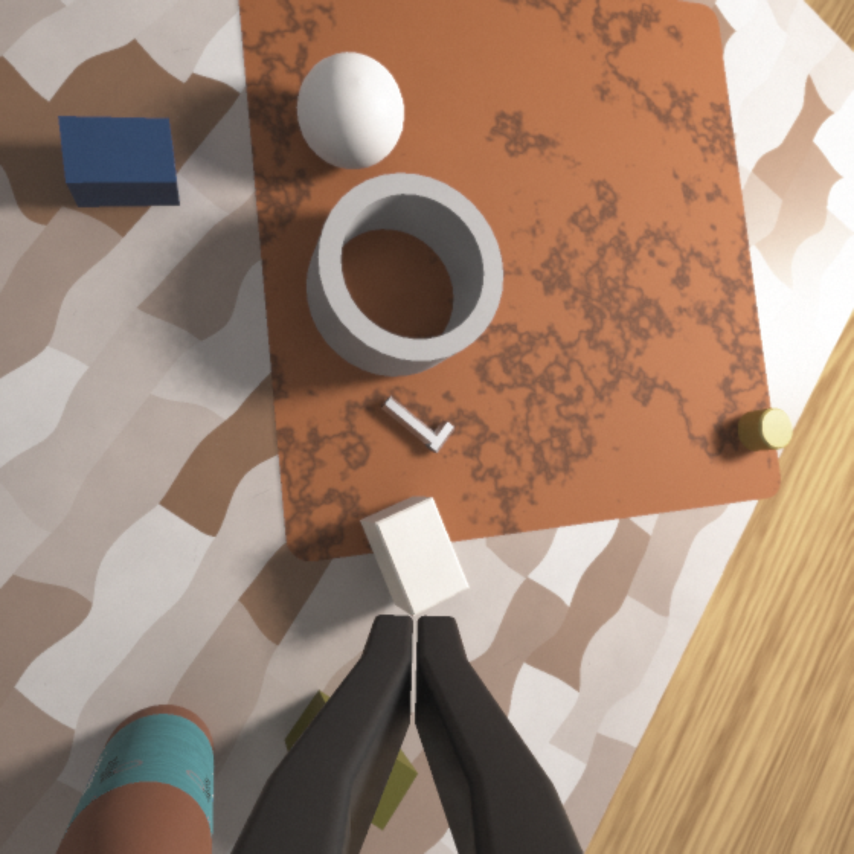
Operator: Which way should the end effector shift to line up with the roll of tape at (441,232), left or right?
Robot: Right
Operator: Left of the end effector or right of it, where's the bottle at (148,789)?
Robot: Left
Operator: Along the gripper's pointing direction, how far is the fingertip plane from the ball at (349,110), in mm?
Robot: 214 millimeters
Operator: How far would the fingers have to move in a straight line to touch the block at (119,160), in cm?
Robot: 28.1 centimeters
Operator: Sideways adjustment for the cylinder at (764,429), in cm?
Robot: Right 22.2 centimeters
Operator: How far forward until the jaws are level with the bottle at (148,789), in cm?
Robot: 4.9 centimeters
